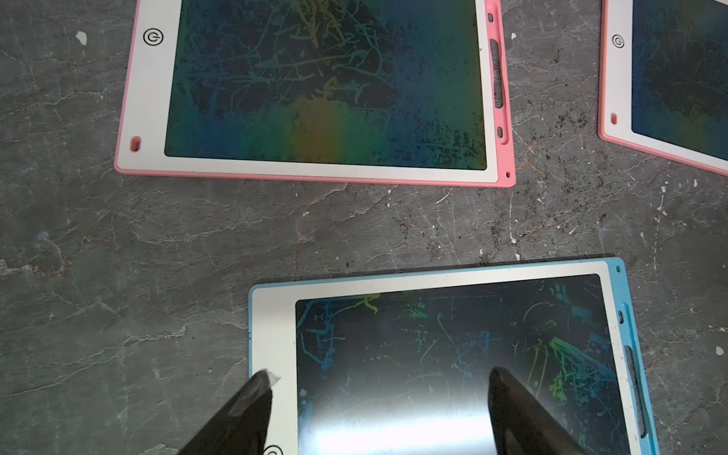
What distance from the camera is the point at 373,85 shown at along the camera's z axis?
23.6cm

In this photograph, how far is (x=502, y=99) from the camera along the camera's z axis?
0.249 m

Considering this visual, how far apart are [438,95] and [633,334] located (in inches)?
9.13

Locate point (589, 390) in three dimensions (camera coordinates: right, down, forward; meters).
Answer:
(0.166, 0.112, 0.212)

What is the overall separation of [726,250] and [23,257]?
52.8 cm

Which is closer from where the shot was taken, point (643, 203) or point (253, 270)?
point (253, 270)

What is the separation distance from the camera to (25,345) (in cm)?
18.8

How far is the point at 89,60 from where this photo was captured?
0.219 meters

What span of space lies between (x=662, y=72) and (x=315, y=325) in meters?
0.380

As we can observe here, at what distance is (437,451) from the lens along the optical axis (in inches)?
7.70

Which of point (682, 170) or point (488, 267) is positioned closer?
point (488, 267)

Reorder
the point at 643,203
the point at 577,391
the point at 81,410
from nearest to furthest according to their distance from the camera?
the point at 81,410, the point at 577,391, the point at 643,203

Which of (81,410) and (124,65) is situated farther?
(124,65)

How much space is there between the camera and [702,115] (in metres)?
0.265

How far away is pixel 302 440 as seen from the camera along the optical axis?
0.190m

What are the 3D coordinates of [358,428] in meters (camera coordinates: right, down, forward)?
(-0.003, 0.120, 0.194)

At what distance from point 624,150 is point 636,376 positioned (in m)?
0.176

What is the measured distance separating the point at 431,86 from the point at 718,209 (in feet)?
0.922

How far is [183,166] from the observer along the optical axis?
0.211 m

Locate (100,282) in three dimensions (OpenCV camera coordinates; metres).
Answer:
(-0.164, 0.032, 0.197)

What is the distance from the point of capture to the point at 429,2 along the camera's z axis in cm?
25.5

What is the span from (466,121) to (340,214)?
0.407 feet

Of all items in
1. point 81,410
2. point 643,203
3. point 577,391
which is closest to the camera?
point 81,410
